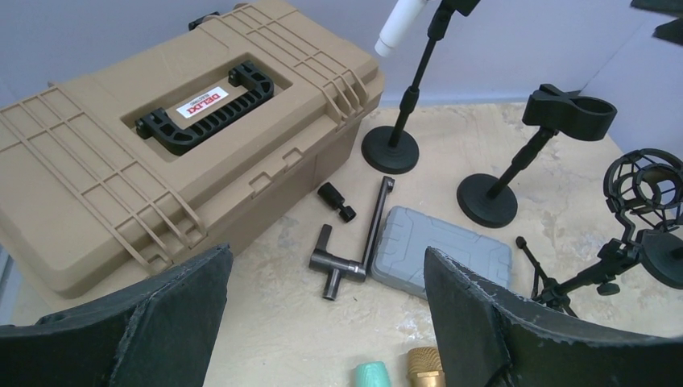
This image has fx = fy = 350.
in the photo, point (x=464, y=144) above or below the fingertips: Above
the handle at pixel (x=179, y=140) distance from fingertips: 25.5 cm
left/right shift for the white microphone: Right 6.9 cm
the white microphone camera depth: 44.6 cm
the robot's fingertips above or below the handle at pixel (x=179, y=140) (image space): Below
